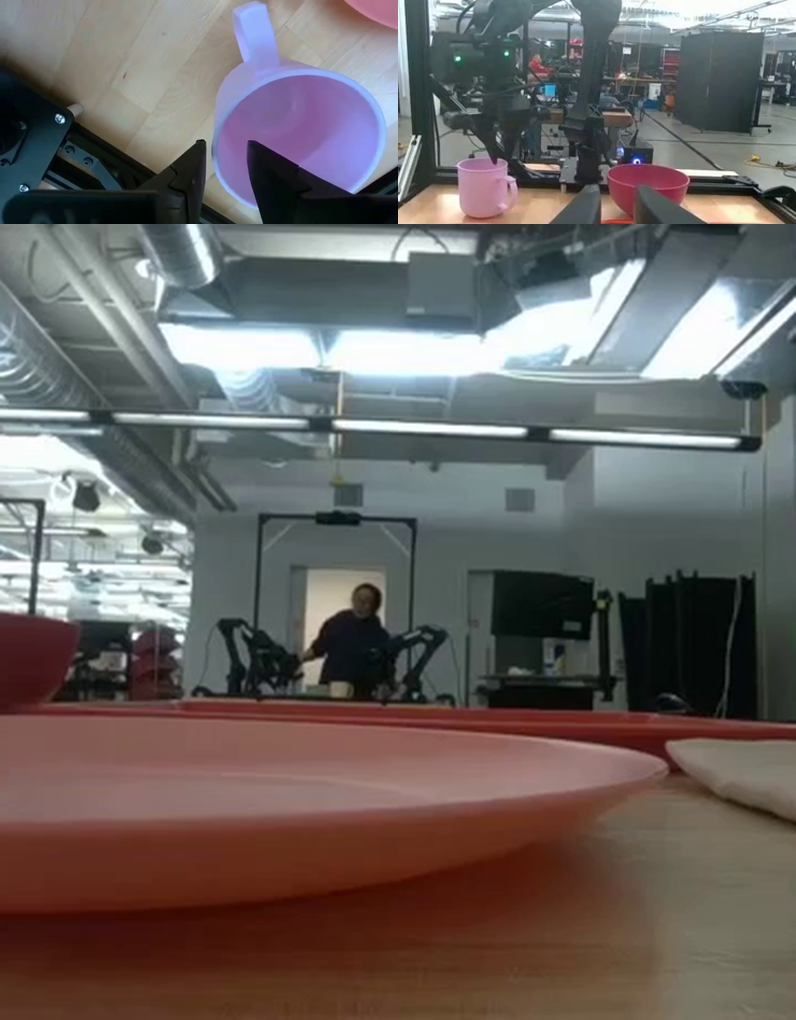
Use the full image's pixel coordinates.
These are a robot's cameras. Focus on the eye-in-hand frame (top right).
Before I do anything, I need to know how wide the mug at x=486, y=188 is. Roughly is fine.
0.10 m
